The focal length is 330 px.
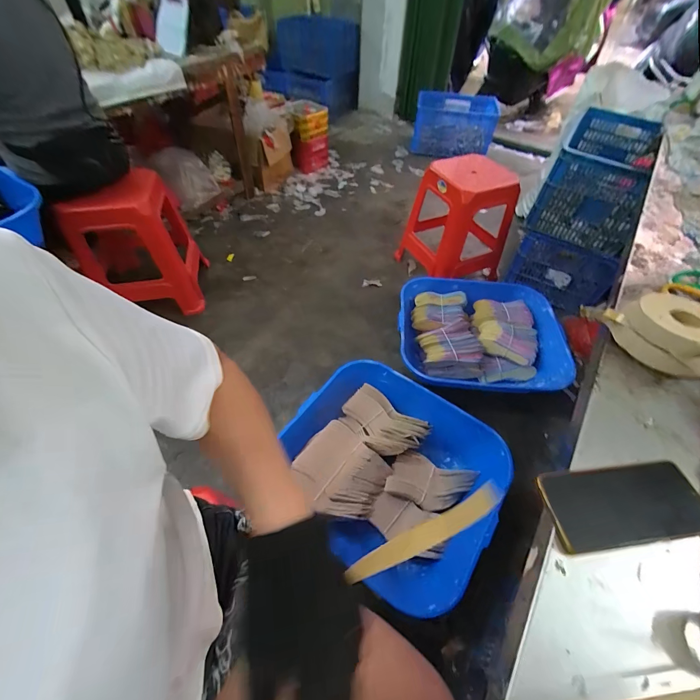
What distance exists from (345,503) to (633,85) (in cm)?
204.5

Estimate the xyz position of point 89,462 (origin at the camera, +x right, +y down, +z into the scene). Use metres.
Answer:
(-0.123, 0.053, 0.153)

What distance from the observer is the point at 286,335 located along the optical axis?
1.532 m

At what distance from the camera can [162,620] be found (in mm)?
220

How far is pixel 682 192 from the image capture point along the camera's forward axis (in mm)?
777

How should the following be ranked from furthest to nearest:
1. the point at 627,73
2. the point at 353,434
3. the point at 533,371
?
the point at 627,73 → the point at 533,371 → the point at 353,434

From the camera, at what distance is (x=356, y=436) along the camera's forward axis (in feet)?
3.283

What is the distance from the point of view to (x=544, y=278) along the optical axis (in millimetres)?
1481

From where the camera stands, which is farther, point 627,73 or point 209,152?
point 209,152

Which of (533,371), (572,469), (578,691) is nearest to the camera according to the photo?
(578,691)

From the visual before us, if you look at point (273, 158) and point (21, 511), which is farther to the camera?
point (273, 158)

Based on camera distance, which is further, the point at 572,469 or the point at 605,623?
the point at 572,469

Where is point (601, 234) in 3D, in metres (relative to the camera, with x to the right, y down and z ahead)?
(0.970, -0.445, 1.252)

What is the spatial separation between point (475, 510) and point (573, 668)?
154 mm

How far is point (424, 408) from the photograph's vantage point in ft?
3.563

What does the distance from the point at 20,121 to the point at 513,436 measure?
6.257ft

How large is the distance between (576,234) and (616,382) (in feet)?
3.742

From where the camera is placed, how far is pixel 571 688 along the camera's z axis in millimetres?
264

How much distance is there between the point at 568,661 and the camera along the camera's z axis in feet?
0.893

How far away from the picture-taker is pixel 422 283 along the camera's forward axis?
1.399m

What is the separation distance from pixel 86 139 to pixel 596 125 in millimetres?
1934

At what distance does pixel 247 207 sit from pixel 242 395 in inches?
81.88

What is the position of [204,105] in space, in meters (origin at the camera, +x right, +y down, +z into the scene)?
(-0.883, -1.481, 1.969)
